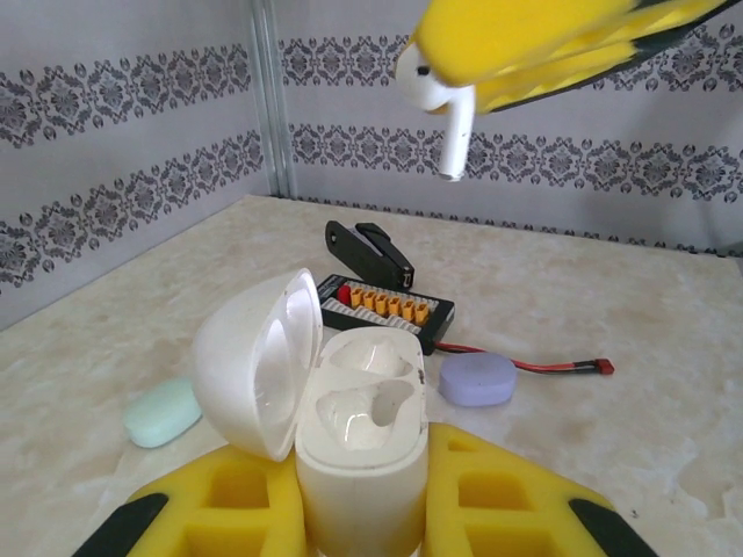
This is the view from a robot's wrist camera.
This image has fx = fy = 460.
Q: In the camera's frame, with x right, y down, z forward, what is the (x, y, z) position of the white stemmed earbud in millimeters?
A: [14, -43, 104]
Q: Hey, could you tell me where the lid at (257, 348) sits relative to the gripper camera? Give me x, y, z in millimeters, with the axes defined as x right, y down, z forward.
A: [-15, 9, 65]
